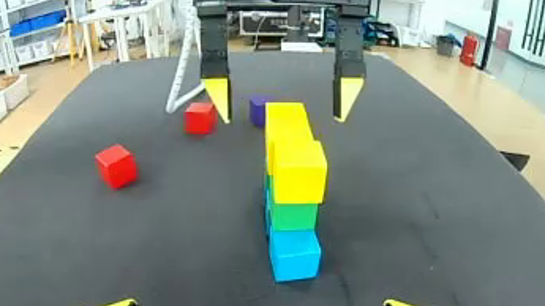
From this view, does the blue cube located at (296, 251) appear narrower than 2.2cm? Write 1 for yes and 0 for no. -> 0
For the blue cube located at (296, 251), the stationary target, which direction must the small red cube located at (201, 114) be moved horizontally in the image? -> Right.
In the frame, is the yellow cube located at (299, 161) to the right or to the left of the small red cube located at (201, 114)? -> Right.
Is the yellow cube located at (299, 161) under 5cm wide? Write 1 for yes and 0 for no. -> 1
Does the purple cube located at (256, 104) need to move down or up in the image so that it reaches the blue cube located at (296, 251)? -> Down.
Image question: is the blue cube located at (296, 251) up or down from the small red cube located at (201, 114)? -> Down.
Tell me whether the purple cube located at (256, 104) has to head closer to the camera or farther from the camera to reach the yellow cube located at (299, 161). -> Closer.
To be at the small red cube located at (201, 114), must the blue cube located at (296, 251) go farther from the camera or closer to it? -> Farther.
